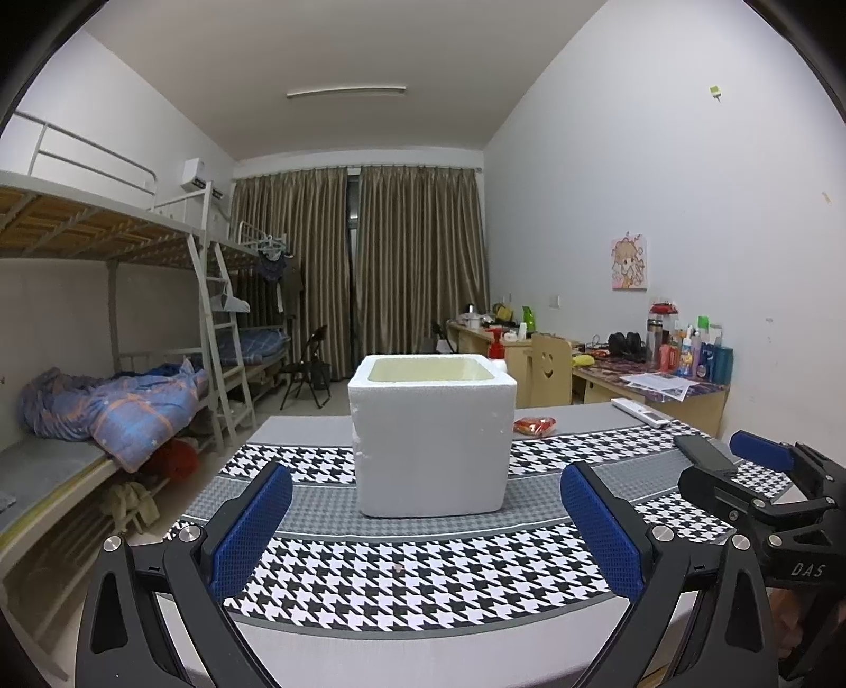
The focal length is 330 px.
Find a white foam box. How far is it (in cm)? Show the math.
Position in the image: (431, 440)
Edges: (352, 437), (512, 434)
Size in pixels = √((512 - 352)² + (437 - 434)²) = 160 px
Actual size ≈ 16.6 cm
Distance from the camera = focal length · actual size / size in pixels = 330 · 16.6 / 160 = 34.2 cm
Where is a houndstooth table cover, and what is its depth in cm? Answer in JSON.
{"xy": [423, 577], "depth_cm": 25.4}
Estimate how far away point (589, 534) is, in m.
0.083
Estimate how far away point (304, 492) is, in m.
0.389
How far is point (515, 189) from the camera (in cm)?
285.3
